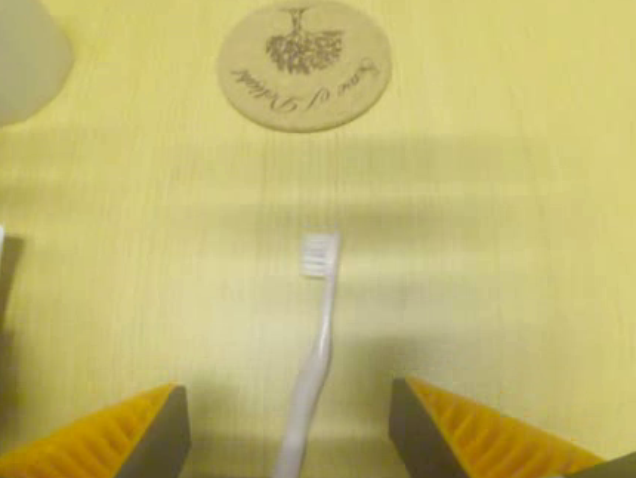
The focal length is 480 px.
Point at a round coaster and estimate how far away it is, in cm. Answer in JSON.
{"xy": [303, 67], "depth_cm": 22.2}
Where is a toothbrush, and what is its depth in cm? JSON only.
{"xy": [323, 240], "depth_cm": 18.8}
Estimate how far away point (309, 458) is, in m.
0.153
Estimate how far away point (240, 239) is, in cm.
19.2
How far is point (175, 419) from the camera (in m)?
0.131
